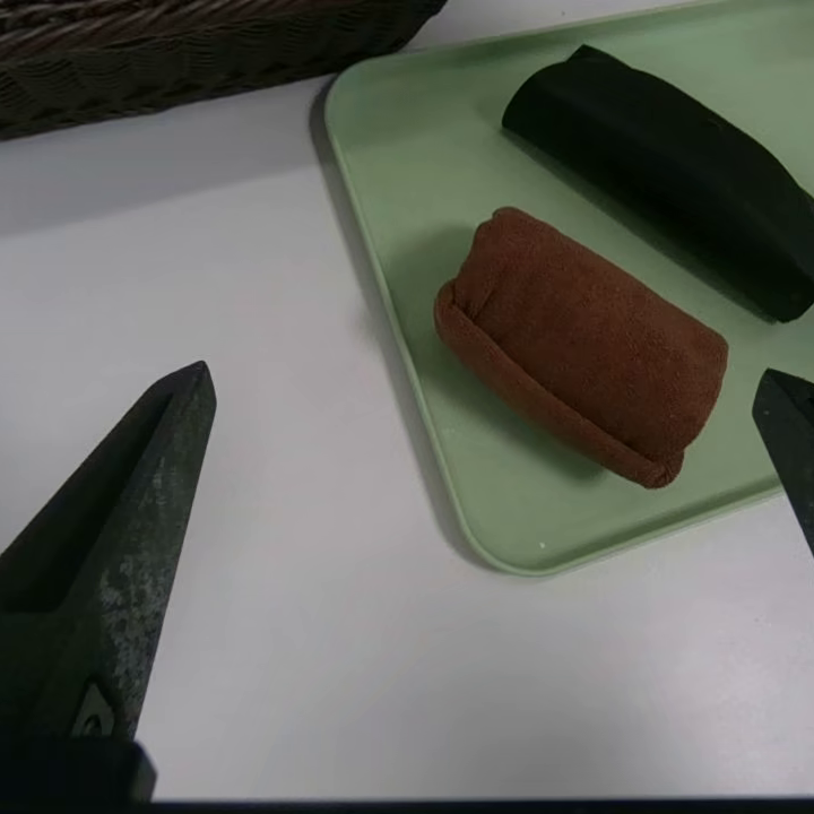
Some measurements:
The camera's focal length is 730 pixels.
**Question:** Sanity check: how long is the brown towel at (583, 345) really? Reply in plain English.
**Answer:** It measures roughly 0.114 metres.

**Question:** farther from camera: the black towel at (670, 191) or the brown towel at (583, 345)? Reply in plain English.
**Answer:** The black towel, by depth.

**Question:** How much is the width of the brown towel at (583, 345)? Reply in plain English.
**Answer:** Probably around 0.071 metres.

